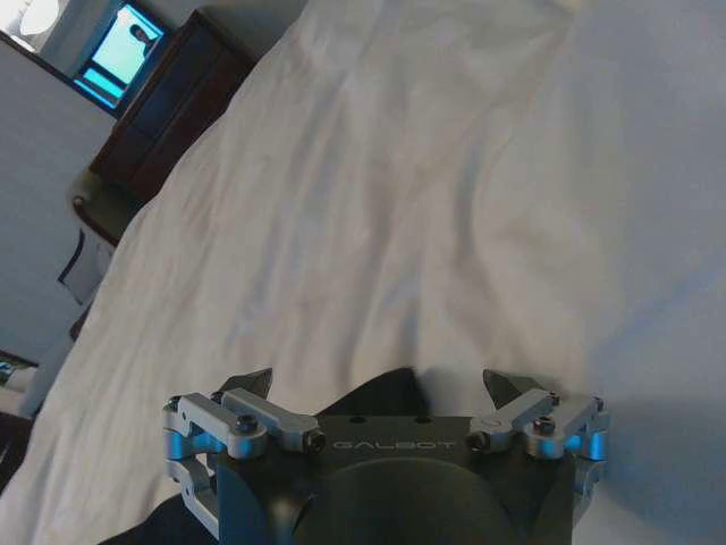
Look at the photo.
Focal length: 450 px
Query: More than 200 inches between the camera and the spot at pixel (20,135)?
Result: no
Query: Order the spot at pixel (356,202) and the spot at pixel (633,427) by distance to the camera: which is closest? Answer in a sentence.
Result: In this photo, of the spot at pixel (356,202) and the spot at pixel (633,427), the one closer to the camera is the spot at pixel (633,427).
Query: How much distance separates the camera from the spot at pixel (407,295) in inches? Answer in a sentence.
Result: From the viewpoint of this photo, the spot at pixel (407,295) is 10.9 inches away.
